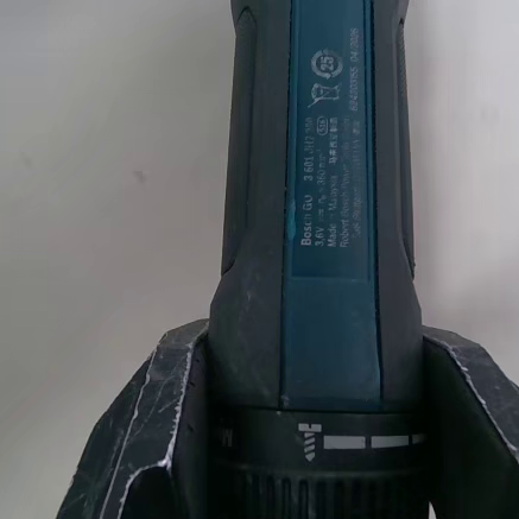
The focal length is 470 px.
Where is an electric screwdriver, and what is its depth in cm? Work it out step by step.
Position in the image: (316, 343)
Edge pixels: (221, 279), (412, 278)
Span in pixels = sqrt((412 - 221)^2 + (279 - 278)^2) = 191 px
Real span: about 3.1 cm
Depth = focal length * real span / span in pixels = 470 * 3.1 / 191 = 7.6 cm
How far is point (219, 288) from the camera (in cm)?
7.9
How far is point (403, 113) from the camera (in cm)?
8.4
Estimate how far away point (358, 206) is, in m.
0.076
